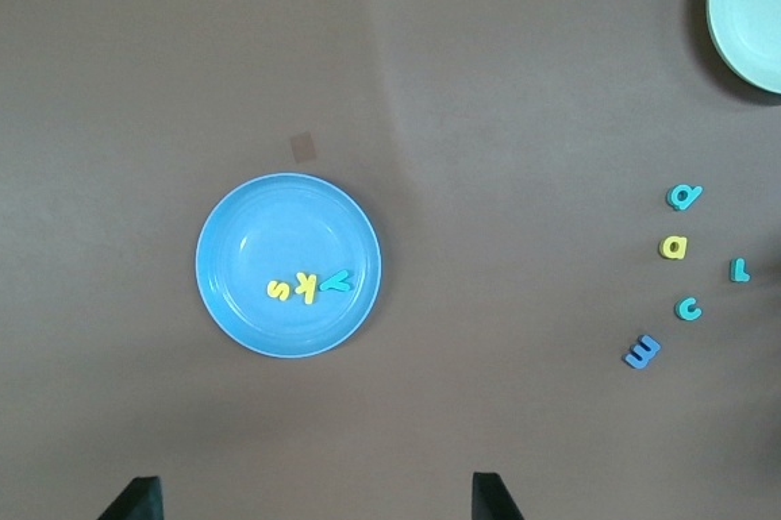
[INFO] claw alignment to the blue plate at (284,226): Left by 7 centimeters, then up by 9 centimeters.
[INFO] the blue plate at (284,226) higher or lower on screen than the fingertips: Higher.
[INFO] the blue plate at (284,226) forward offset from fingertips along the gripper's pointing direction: 42 centimeters.
